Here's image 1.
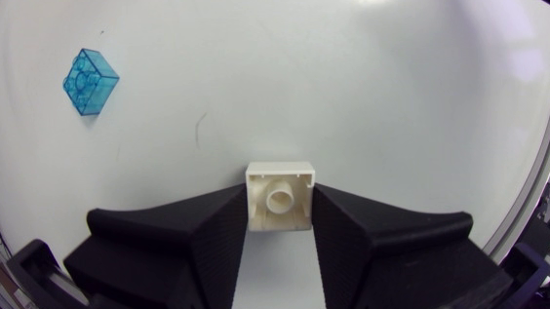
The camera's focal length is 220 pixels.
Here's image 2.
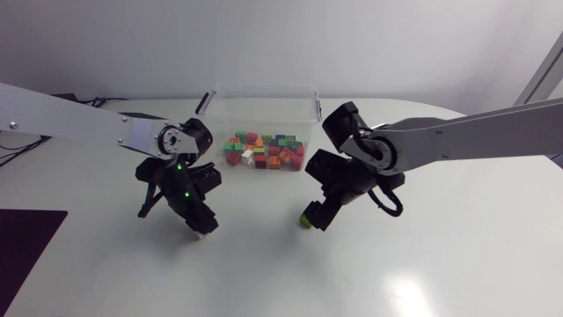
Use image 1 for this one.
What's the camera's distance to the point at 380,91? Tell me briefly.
The point at 380,91 sits about 11.8 cm away.
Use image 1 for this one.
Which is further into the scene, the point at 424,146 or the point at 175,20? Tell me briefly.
It's the point at 424,146.
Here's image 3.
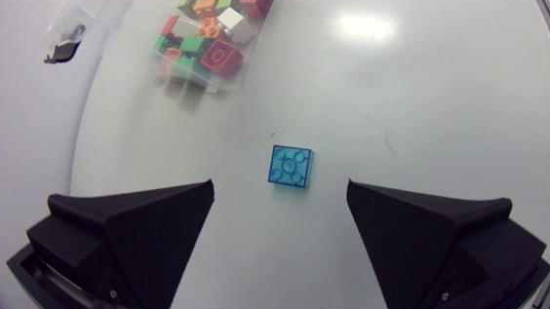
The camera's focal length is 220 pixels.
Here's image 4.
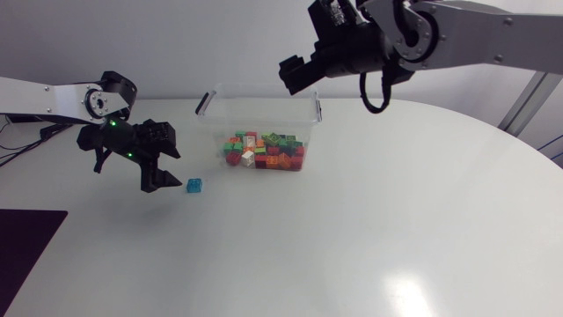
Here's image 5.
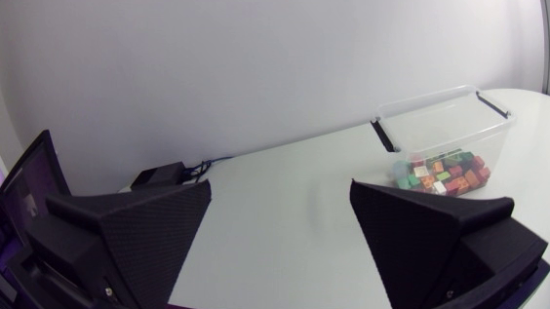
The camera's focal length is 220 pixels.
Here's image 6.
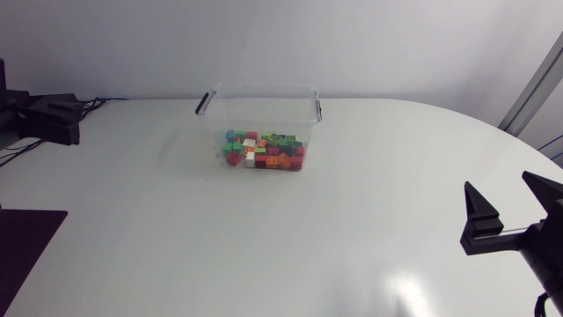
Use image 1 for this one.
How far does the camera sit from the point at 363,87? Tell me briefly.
It's 11.7 cm away.
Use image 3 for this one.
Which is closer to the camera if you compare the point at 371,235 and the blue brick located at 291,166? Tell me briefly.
It's the point at 371,235.
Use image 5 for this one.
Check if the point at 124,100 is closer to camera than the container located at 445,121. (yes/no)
no
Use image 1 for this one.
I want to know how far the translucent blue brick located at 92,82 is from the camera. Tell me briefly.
I'd say 9.3 cm.
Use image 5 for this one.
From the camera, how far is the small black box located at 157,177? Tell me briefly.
Roughly 75.7 cm.
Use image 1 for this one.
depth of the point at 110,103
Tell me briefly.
Somewhere near 11.4 cm.
